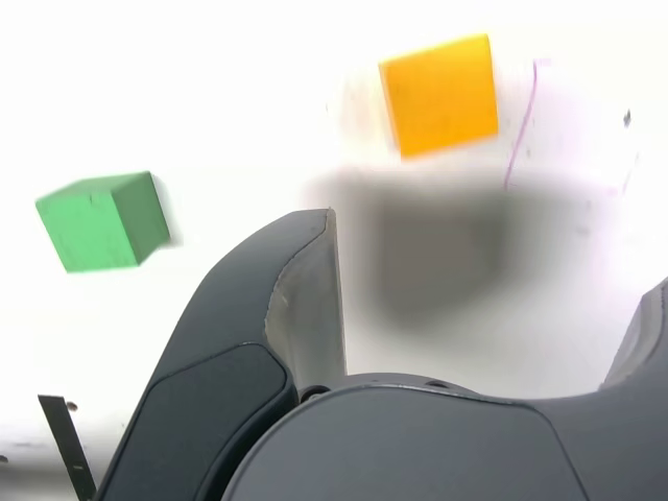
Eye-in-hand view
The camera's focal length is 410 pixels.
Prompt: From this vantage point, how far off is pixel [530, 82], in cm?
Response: 19.3 cm

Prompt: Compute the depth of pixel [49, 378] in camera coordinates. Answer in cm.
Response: 29.4 cm

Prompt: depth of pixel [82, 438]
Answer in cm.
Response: 32.3 cm

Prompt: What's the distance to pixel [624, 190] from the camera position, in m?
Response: 0.214 m

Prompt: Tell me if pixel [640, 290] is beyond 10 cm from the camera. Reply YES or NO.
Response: YES

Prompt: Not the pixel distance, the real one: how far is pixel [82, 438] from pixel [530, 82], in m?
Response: 0.395 m

